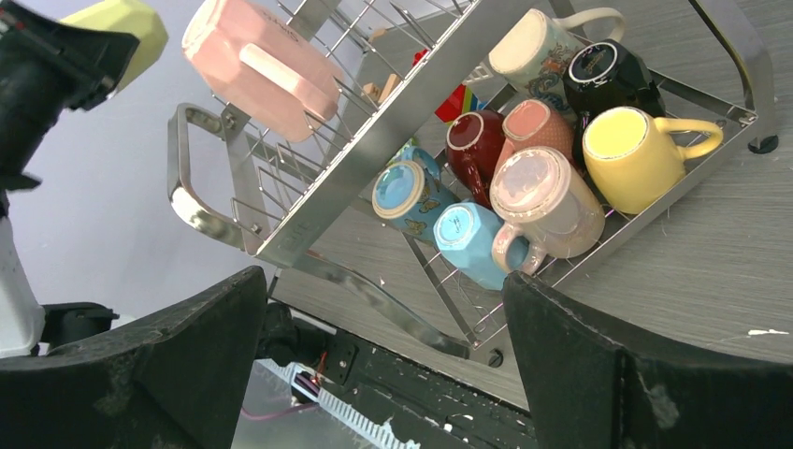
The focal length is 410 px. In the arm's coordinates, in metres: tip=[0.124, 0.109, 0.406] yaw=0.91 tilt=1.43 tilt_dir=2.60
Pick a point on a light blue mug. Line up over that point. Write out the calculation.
Light blue mug: at (411, 196)
Where the gripper would land: (631, 391)
Gap right in the picture ≈ -0.155 m
Gap up in the picture ≈ 0.225 m
Picture right, in the arm's axes = (cos(yaw), sin(yaw)) = (cos(0.91), sin(0.91)) = (0.614, 0.790)
Picture up, in the arm's axes = (-sin(yaw), cos(yaw)) = (-0.790, 0.614)
Move = gap right · picture right + gap up · picture up = -0.155 · (0.614, 0.790) + 0.225 · (-0.790, 0.614) = (-0.273, 0.016) m
New position = tip + move = (0.124, 0.109) + (-0.273, 0.016) = (-0.149, 0.125) m
Distance to move = √((-0.273)² + 0.016²) = 0.273 m
Lined up to begin with (within 0.02 m)? 0.273 ≥ 0.02, so no
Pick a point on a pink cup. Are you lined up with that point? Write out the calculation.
Pink cup: at (257, 63)
Where the gripper would land: (631, 391)
Gap right in the picture ≈ -0.103 m
Gap up in the picture ≈ 0.187 m
Picture right, in the arm's axes = (cos(yaw), sin(yaw)) = (cos(0.91), sin(0.91)) = (0.614, 0.790)
Picture up, in the arm's axes = (-sin(yaw), cos(yaw)) = (-0.790, 0.614)
Move = gap right · picture right + gap up · picture up = -0.103 · (0.614, 0.790) + 0.187 · (-0.790, 0.614) = (-0.211, 0.033) m
New position = tip + move = (0.124, 0.109) + (-0.211, 0.033) = (-0.087, 0.142) m
Distance to move = √((-0.211)² + 0.033²) = 0.214 m
Lined up (within 0.02 m)? 0.214 ≥ 0.02, so no
